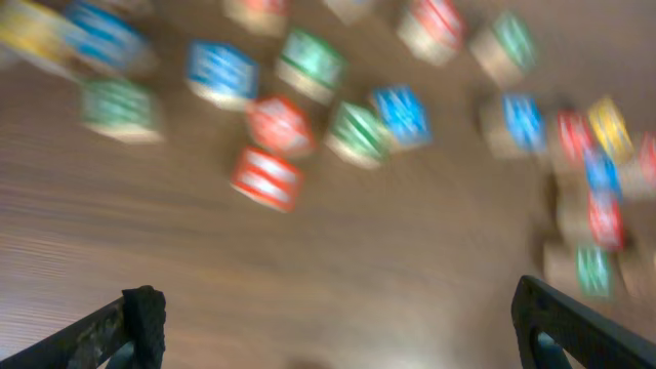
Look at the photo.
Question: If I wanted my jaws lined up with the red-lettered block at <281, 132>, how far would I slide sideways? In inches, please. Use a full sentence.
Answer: The arm's lateral step to align the jaws with the red-lettered block at <281, 132> is 1.3 inches to the left.

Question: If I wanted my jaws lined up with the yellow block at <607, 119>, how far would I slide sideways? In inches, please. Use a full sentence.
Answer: The arm's lateral step to align the jaws with the yellow block at <607, 119> is 10.3 inches to the right.

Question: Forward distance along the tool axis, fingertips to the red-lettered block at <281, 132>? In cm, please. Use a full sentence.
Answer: Ignoring sideways offset, the red-lettered block at <281, 132> is ahead of the fingertips along the tool axis by 16.2 centimetres.

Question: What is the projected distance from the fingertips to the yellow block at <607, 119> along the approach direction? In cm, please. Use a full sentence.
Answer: Counting only the direction the gripper points, the yellow block at <607, 119> is ahead of the jaw tips by 23.5 centimetres.

